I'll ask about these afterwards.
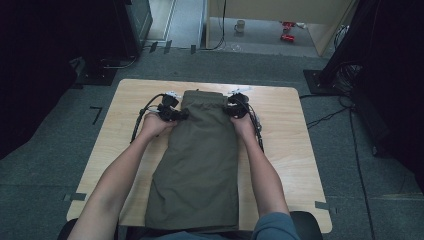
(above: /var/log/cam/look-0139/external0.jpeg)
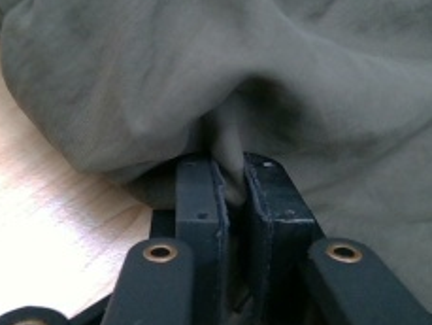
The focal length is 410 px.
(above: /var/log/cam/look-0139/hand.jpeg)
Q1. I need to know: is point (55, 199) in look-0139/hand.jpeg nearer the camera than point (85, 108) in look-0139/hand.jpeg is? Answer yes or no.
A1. no

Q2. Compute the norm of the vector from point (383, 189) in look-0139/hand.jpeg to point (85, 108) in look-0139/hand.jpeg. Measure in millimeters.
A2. 86

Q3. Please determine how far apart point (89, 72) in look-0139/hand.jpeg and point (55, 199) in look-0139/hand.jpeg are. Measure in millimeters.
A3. 42

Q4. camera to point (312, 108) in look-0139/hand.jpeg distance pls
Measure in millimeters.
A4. 105

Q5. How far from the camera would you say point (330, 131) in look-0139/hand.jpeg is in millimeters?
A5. 111

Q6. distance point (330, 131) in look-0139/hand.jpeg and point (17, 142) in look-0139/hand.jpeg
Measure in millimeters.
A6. 89

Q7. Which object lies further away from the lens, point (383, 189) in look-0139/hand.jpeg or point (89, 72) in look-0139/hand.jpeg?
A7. point (383, 189) in look-0139/hand.jpeg

